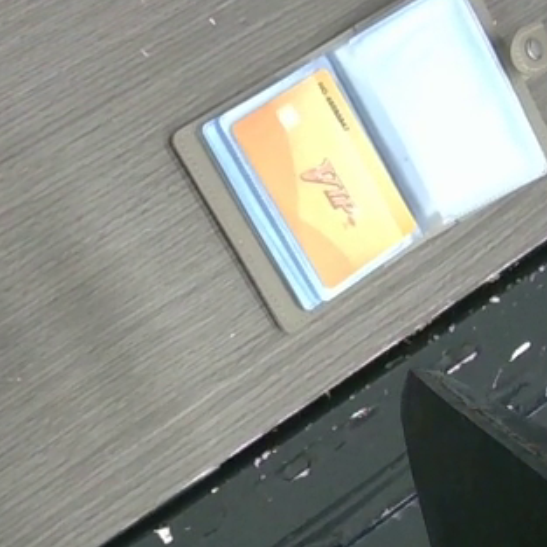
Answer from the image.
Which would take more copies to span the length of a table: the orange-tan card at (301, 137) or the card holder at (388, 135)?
the orange-tan card
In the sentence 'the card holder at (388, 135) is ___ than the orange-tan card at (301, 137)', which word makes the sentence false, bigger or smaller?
smaller
